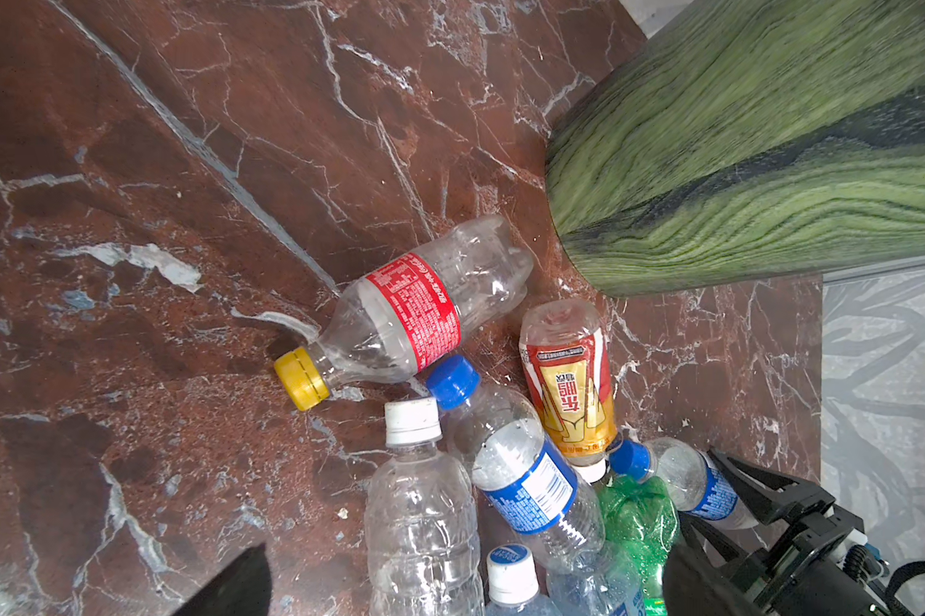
Lining my fingers up with the white-capped bottle at (420, 508) takes a sideways move of 0.021 meters to the left.
Centering the claw on the wavy green bin at (789, 141) means moving it 0.181 meters to the right and 0.075 meters up.
The green bottle at (637, 510) sits 0.271 meters from the gripper's fingertips.
The z-distance from the camera to the wavy green bin at (789, 141) is 0.227 meters.
The camera is separated from the white-capped bottle at (420, 508) by 0.211 meters.
